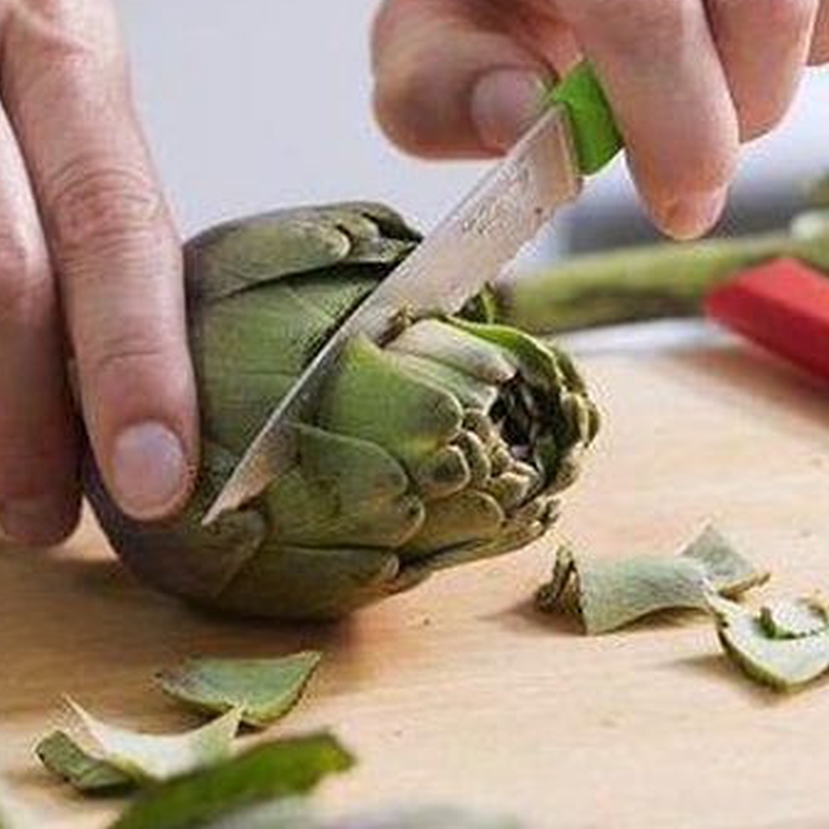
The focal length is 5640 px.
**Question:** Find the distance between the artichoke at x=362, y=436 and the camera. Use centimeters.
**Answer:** approx. 100.9 cm

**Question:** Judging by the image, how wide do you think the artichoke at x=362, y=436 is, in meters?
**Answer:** approx. 0.072 m

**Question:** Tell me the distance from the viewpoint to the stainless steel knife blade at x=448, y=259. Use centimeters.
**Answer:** approx. 104.0 cm

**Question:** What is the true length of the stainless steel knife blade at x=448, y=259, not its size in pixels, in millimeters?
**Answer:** approx. 109 mm

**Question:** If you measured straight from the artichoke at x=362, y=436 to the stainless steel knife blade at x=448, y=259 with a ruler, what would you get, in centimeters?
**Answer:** approx. 4.6 cm

